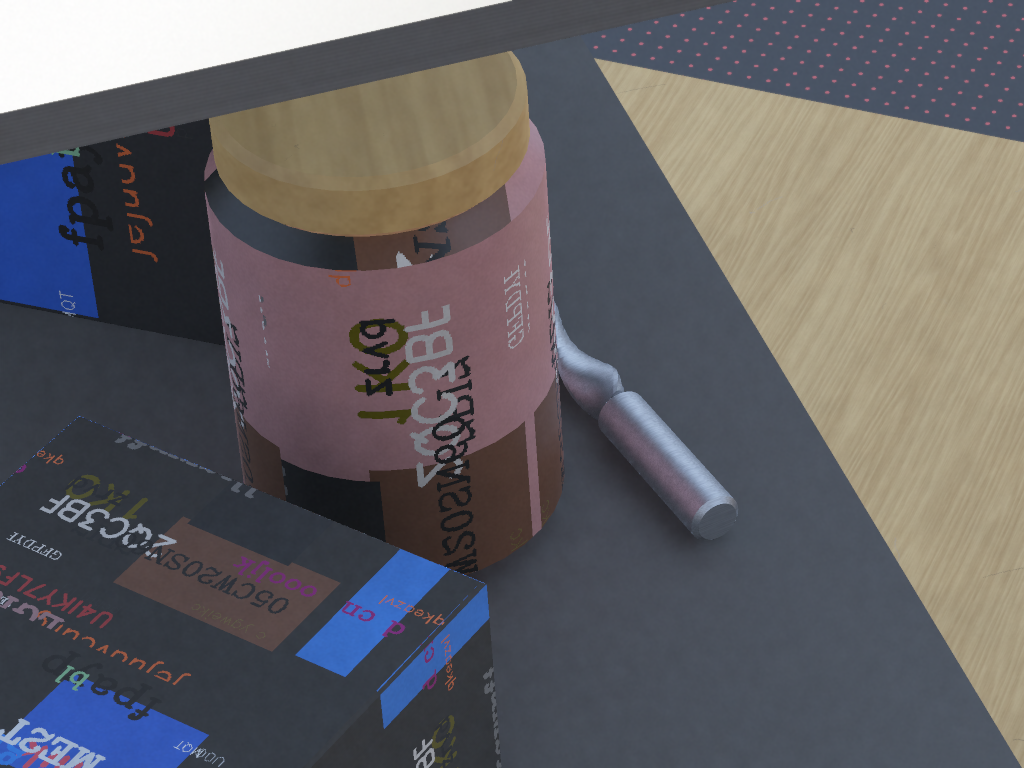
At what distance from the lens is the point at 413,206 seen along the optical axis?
0.74 meters

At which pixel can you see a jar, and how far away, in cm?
(394, 308), 75.1 cm

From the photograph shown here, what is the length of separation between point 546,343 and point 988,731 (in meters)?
0.12

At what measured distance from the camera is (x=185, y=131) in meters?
0.84

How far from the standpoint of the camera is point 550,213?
0.91m

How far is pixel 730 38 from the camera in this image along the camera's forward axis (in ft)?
8.43

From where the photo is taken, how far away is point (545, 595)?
80.4 centimetres

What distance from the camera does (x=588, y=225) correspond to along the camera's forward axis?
0.91 m

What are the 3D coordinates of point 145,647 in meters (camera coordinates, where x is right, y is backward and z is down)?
(-0.071, -0.707, 0.051)

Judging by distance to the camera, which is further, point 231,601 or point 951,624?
point 951,624

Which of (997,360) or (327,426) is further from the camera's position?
(997,360)

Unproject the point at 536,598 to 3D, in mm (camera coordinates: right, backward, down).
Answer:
(5, -803, 47)

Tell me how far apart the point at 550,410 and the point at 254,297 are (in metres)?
0.08

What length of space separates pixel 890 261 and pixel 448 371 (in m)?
0.62

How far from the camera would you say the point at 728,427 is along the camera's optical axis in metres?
0.84

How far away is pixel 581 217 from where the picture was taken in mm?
911

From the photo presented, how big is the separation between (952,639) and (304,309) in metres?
0.50
